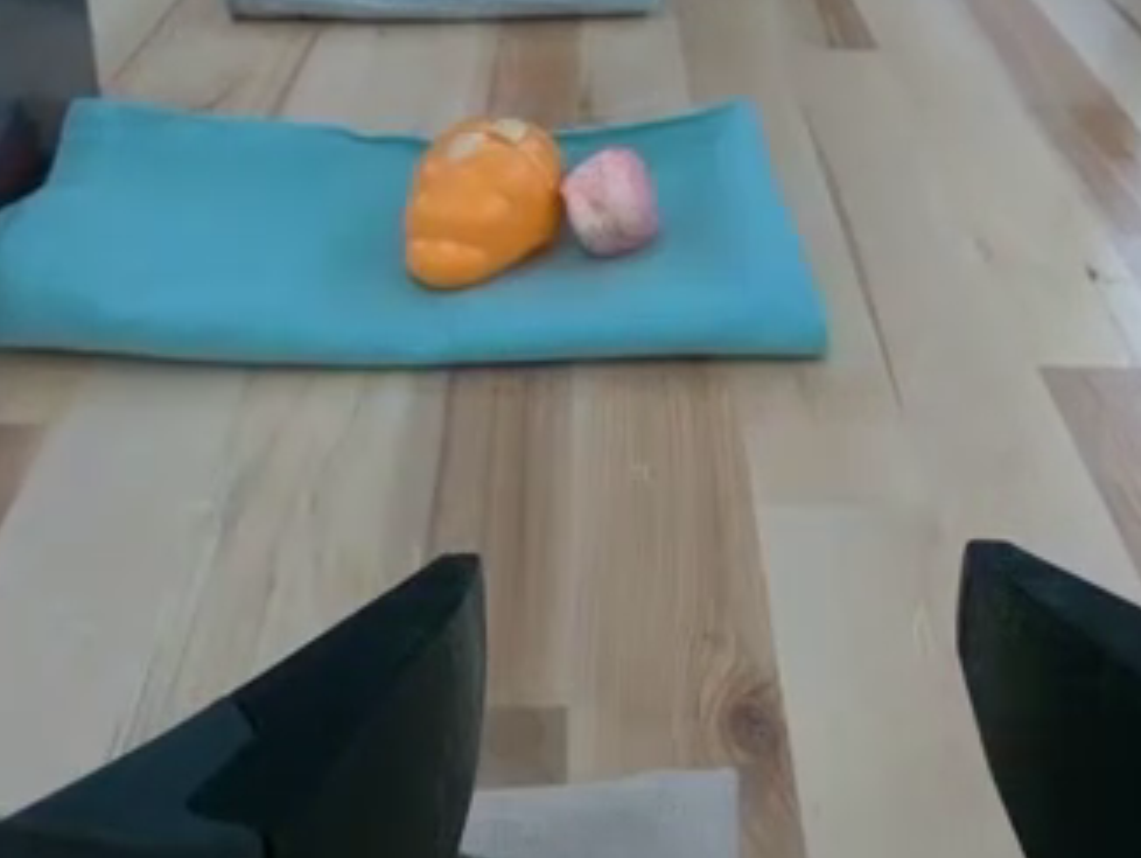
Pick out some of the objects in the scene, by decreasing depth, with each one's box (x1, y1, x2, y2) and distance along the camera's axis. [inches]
1. pink toy: [564, 147, 658, 256]; 13.0 in
2. orange toy: [406, 119, 564, 291]; 12.7 in

